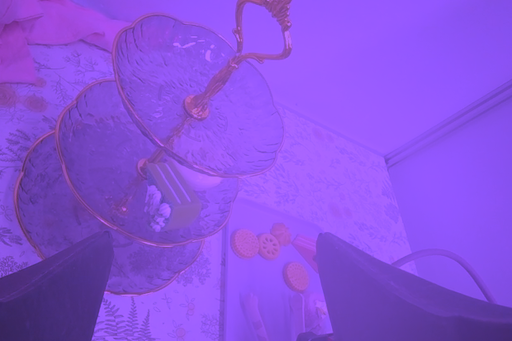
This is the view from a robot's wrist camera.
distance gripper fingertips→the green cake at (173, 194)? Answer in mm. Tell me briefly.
190 millimetres in a straight line.
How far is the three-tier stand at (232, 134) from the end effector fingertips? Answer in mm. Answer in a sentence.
I'd put it at 179 millimetres.
